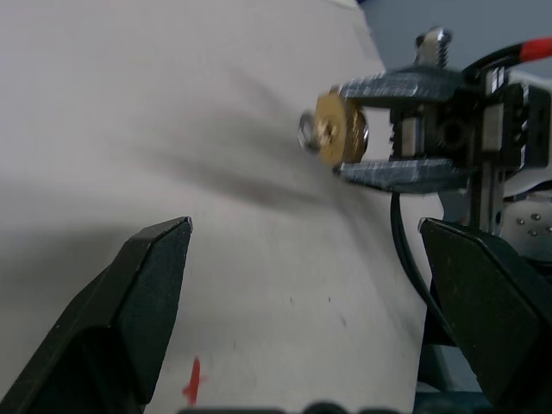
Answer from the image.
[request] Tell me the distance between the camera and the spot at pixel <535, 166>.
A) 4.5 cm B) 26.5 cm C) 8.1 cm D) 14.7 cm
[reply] D)
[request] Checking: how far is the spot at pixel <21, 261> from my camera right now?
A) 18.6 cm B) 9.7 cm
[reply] B)
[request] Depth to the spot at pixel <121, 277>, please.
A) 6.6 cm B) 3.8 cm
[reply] A)
